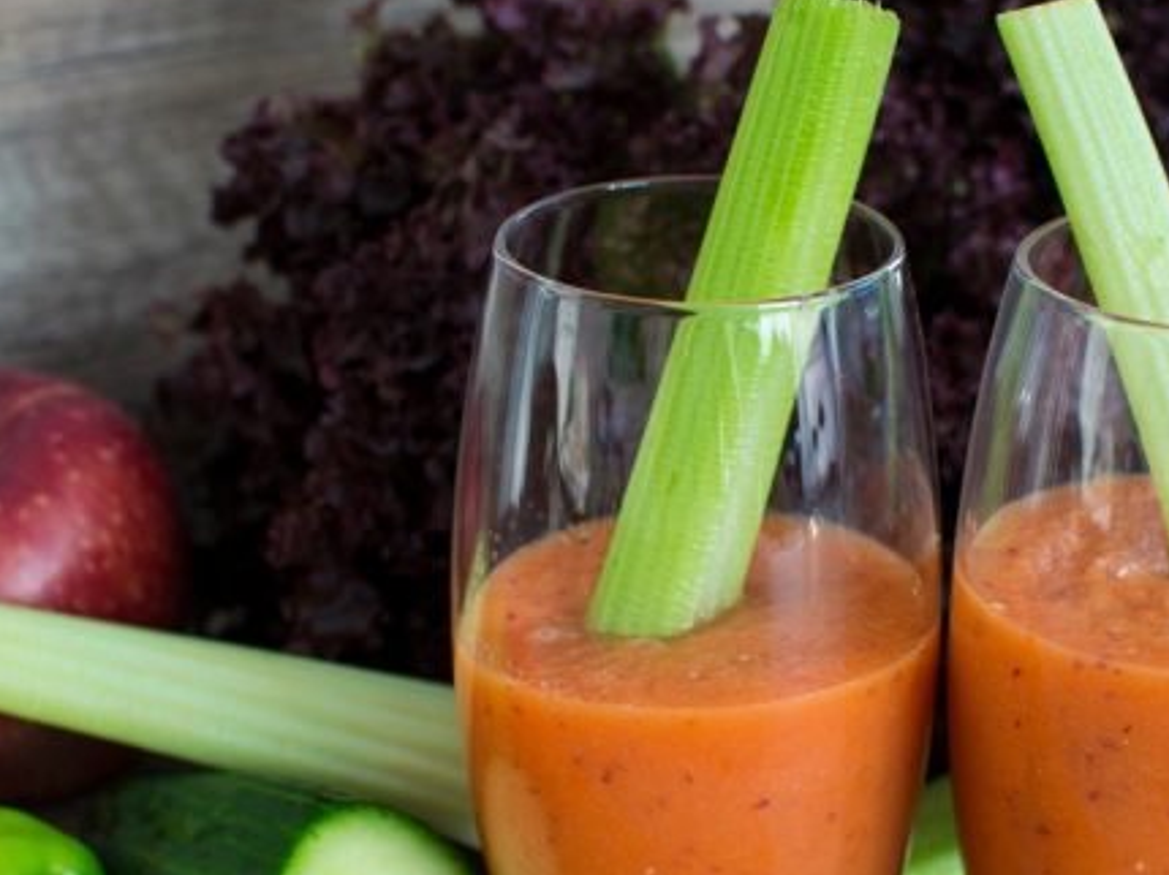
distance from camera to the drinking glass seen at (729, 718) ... 20.7 inches
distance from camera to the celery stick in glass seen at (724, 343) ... 20.4 inches
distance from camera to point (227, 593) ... 27.7 inches
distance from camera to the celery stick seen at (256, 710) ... 24.2 inches
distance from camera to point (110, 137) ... 28.0 inches
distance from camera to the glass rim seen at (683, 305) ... 20.4 inches
